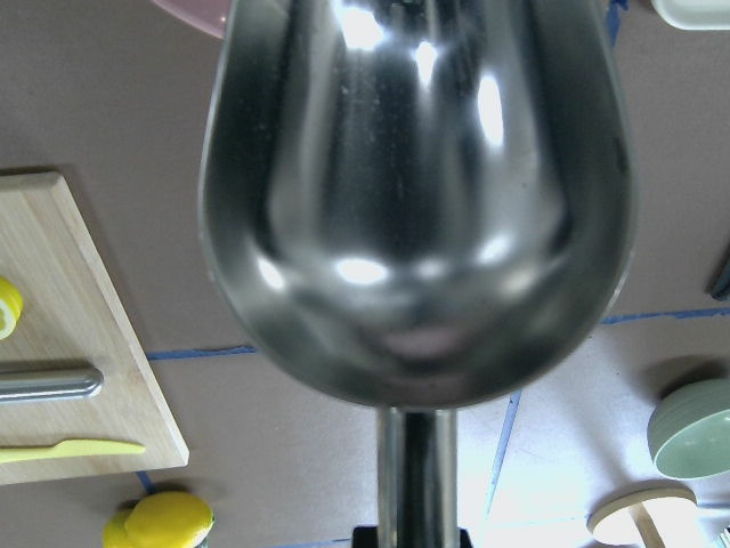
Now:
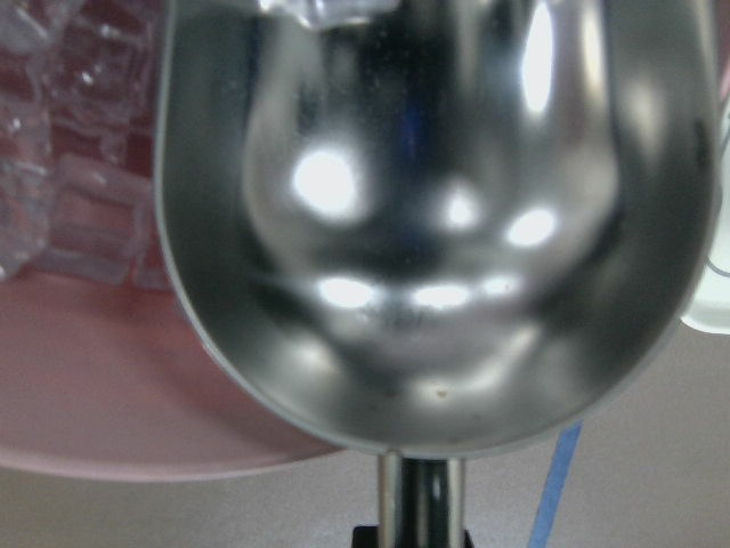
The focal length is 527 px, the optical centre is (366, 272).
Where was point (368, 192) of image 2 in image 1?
out of view
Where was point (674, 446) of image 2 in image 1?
[667, 134]
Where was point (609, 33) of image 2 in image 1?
out of view
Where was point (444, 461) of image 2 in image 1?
on the gripper
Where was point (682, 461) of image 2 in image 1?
[673, 146]
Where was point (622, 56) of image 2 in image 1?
out of view
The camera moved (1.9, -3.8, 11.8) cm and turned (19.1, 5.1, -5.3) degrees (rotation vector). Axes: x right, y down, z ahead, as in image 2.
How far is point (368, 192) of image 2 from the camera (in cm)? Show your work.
In image 1: out of view, so can't triangulate
Depth by eye ≈ 10.5 cm
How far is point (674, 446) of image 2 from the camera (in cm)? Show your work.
In image 1: (667, 134)
Lens distortion: small
With the camera's turn undone = (667, 134) rotated by (-19.1, -5.1, 5.3) degrees = (605, 339)
Parallax in y = 339 - 446 = -107 px
Pixels from centre = 339 - 272 = 67 px
Depth = (focal length * move down - pixels from centre * move ahead) / parallax = (527 * (-3.8) - 67 * 11.8) / (-107) = (-2002.6 - 790.6) / (-107) = -2793.2 / (-107) = 26.1 cm
